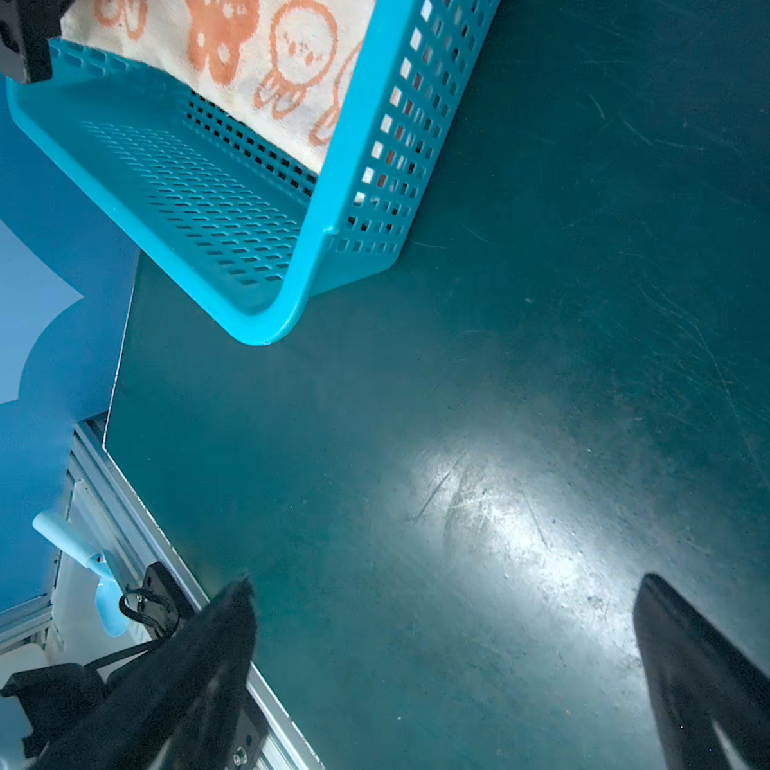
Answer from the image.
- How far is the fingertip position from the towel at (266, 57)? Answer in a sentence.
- From the fingertips, the distance to the towel at (266, 57) comes to 294 mm.
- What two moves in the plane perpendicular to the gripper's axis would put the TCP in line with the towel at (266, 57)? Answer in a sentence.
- Aligning the claw with the towel at (266, 57) in the tool frame takes 96 mm left and 124 mm up.
